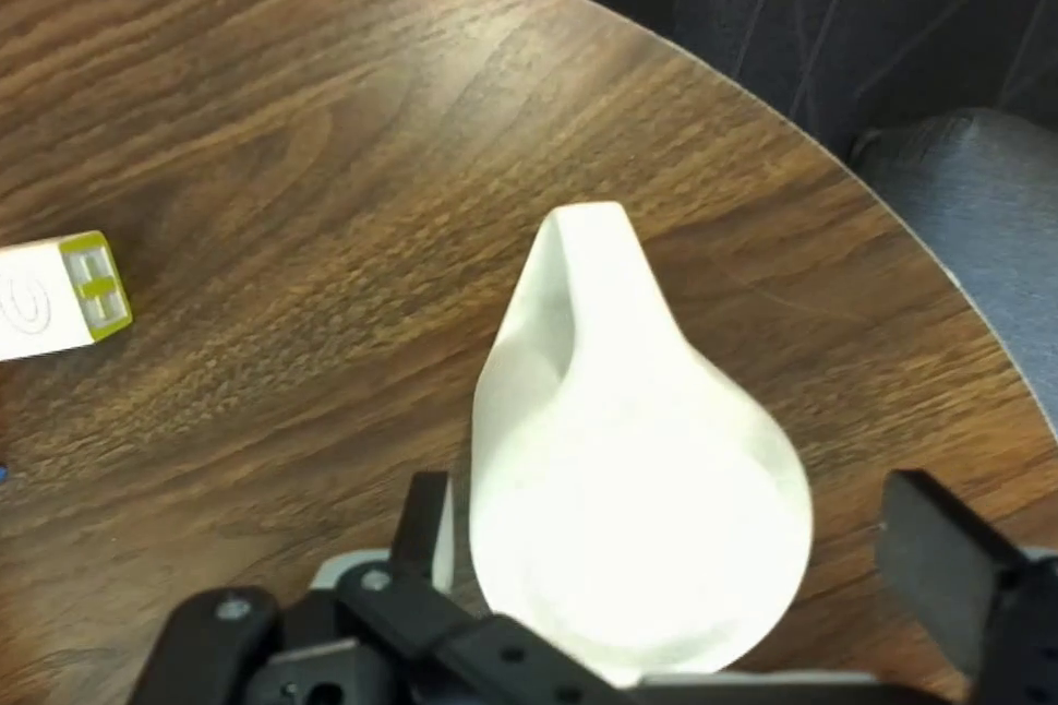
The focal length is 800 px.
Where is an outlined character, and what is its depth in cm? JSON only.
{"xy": [23, 303], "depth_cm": 23.0}
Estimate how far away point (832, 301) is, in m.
0.273
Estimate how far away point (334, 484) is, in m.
0.285
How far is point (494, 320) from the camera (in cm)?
27.1
